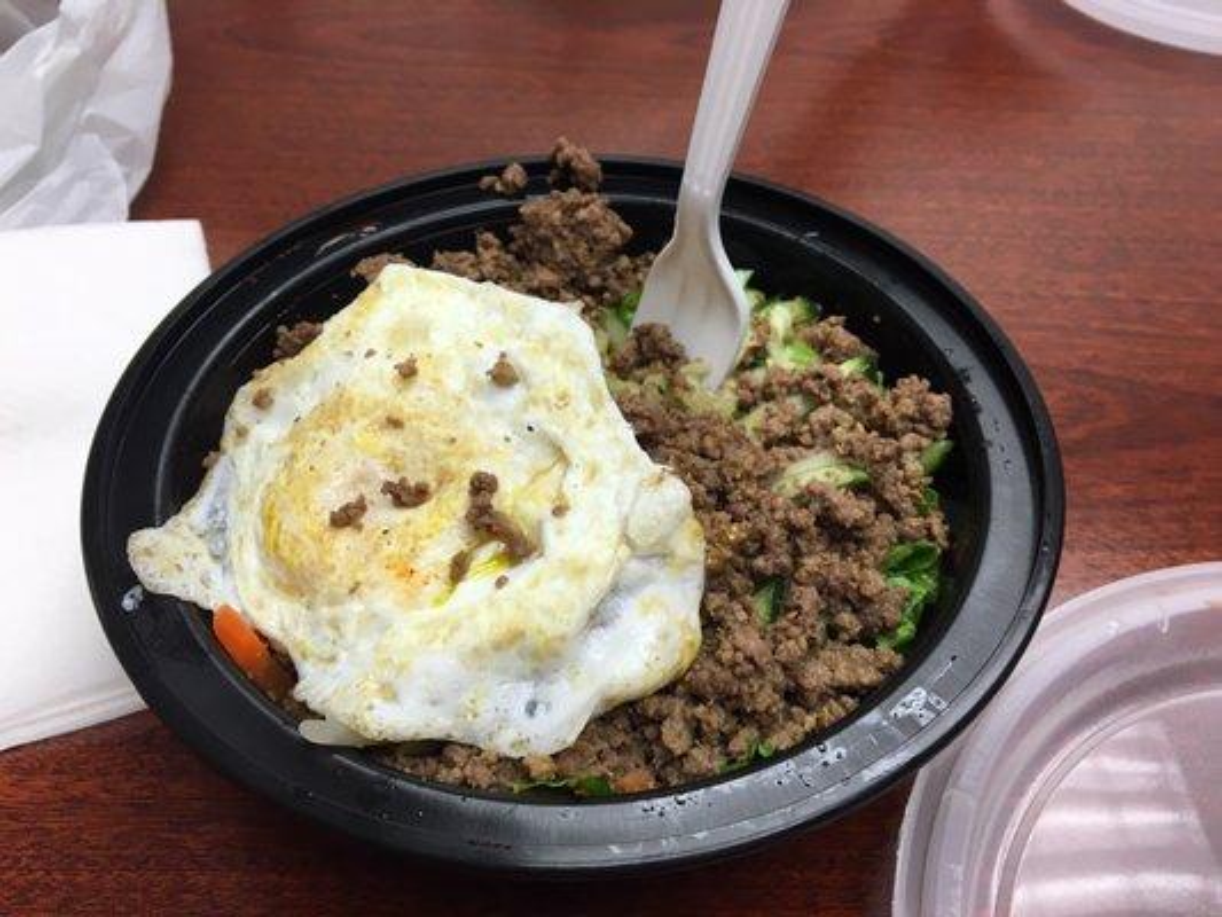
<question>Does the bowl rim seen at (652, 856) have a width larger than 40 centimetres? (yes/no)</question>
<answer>No</answer>
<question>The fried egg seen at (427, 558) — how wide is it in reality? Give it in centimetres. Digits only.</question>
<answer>11.3</answer>
